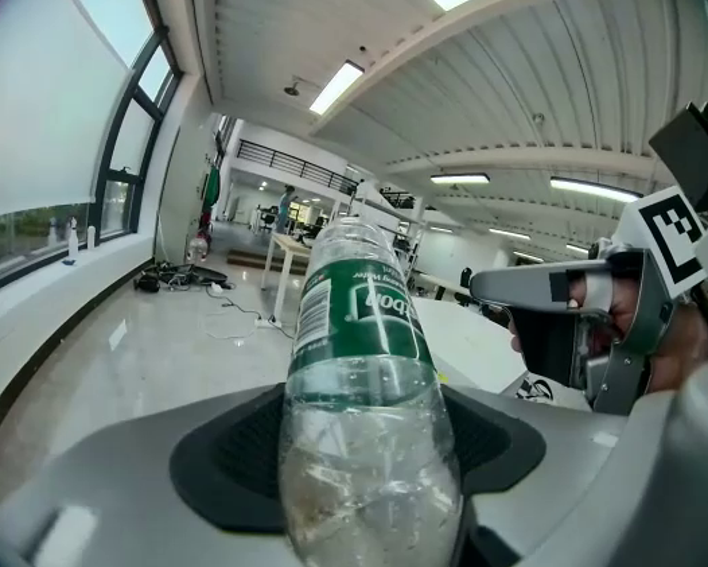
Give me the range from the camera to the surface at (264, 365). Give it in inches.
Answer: 48.1 inches.
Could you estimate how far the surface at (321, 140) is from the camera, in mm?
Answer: 3634 millimetres.
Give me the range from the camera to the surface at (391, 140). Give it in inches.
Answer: 124.6 inches.
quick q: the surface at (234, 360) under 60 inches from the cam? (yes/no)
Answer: Yes.
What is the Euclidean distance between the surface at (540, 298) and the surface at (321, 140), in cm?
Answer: 463.1 centimetres.
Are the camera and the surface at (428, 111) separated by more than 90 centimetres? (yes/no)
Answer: Yes.
